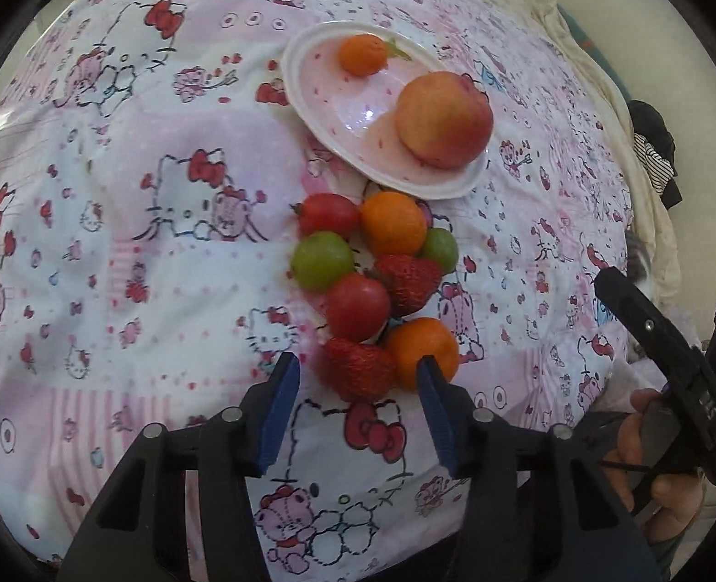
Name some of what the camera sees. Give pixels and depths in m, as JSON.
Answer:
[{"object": "tomato", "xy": [358, 307], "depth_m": 0.130}, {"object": "green grape", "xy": [321, 261], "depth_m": 0.141}, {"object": "peach", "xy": [442, 118], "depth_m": 0.165}, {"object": "strawberry", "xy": [358, 369], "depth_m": 0.125}, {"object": "small orange", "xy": [363, 55], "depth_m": 0.172}]

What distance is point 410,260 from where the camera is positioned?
0.495ft

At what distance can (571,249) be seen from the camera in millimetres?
280

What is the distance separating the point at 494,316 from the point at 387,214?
0.414 ft

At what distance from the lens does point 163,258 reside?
4.88 inches

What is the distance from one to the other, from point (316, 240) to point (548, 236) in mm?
266

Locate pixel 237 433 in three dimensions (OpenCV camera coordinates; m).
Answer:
(-0.035, 0.042, 0.069)

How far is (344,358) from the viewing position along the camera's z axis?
125 millimetres

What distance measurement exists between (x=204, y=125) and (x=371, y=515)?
0.268m

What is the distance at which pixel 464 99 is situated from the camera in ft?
0.516

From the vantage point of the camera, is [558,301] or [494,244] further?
[558,301]

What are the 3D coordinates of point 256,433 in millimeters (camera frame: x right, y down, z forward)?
(-29, 41, 70)

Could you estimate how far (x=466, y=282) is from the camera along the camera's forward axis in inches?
8.25

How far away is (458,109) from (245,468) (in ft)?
0.738

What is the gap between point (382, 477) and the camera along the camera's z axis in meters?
0.146

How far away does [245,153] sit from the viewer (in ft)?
0.467

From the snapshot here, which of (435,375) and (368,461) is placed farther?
(368,461)

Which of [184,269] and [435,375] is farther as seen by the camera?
[184,269]
